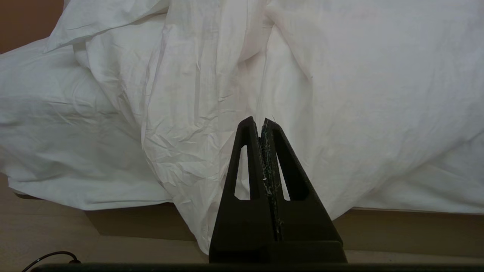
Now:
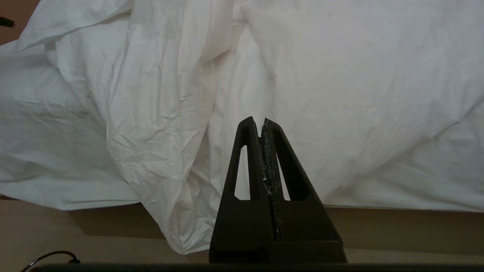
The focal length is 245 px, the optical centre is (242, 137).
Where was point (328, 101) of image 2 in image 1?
[365, 102]
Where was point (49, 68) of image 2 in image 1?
[77, 68]
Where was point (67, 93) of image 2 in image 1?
[95, 93]
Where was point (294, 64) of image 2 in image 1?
[330, 65]
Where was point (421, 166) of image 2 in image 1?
[452, 169]
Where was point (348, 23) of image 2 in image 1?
[382, 25]
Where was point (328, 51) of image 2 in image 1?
[364, 53]
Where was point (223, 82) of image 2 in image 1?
[255, 83]
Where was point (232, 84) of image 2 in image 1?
[264, 85]
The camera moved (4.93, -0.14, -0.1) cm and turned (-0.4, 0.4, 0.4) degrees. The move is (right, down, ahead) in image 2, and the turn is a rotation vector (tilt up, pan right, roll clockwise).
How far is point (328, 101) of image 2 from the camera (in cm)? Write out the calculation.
Same point in image 1: (365, 102)
Lens distortion: small
Without the rotation = (365, 102) rotated by (0.4, -0.4, -0.4) degrees = (363, 100)
Parallax in x = 363 − 328 = 35 px
Pixels from centre = 363 − 242 = 121 px
Depth = (focal length × move right − pixels from centre × move ahead) / parallax = (245 × 4.93 − 121 × (-0.1)) / 35 = (1207.85 − (-12.1)) / 35 = 1219.95 / 35 = 34.9 cm
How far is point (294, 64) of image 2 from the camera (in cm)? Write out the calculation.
Same point in image 1: (330, 65)
Lens distortion: small
Without the rotation = (330, 65) rotated by (0.4, -0.4, -0.4) degrees = (328, 63)
Parallax in x = 328 − 294 = 34 px
Pixels from centre = 328 − 242 = 86 px
Depth = (focal length × move right − pixels from centre × move ahead) / parallax = (245 × 4.93 − 86 × (-0.1)) / 34 = (1207.85 − (-8.6)) / 34 = 1216.45 / 34 = 35.8 cm
